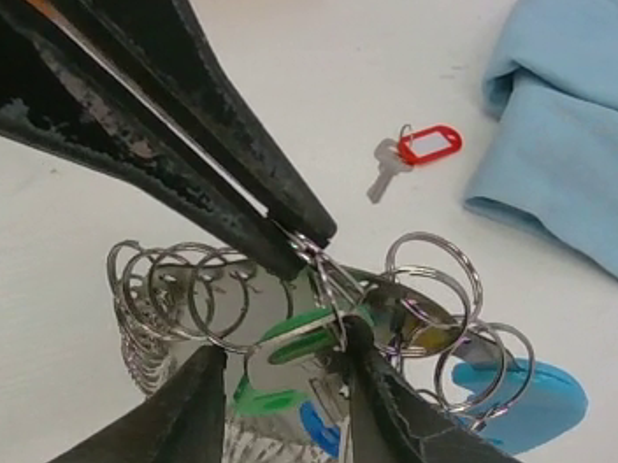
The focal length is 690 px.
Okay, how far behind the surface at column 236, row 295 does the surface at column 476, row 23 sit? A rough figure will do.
Around 38 cm

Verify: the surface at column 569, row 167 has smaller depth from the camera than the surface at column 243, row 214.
No

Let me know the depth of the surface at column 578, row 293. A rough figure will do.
Around 38 cm

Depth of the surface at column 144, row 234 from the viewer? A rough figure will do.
Around 35 cm

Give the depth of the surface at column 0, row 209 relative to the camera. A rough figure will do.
Around 34 cm

